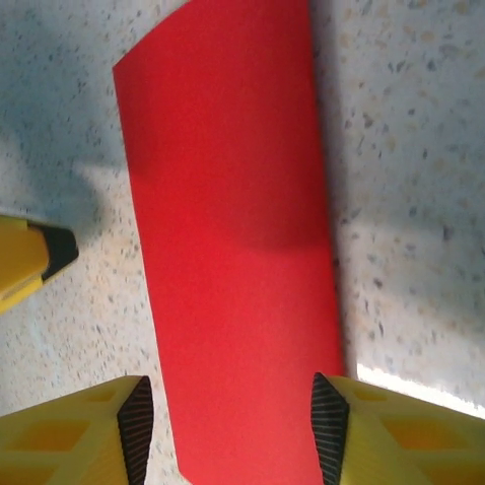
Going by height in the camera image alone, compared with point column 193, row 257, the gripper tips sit lower.
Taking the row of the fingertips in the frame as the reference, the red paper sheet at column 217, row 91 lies above it.
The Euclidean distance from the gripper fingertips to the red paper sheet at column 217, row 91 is 0.090 m.
